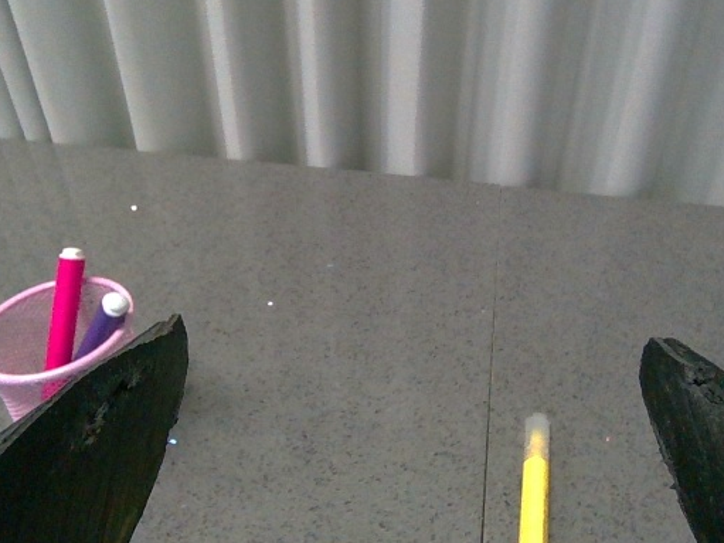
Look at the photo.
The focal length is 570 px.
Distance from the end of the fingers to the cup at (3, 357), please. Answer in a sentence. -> The straight-line distance between the gripper tips and the cup at (3, 357) is 32.4 centimetres.
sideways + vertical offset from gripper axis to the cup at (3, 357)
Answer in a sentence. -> To center the cup at (3, 357) on the tool axis, the gripper moves 22.3 centimetres left and 16.4 centimetres down.
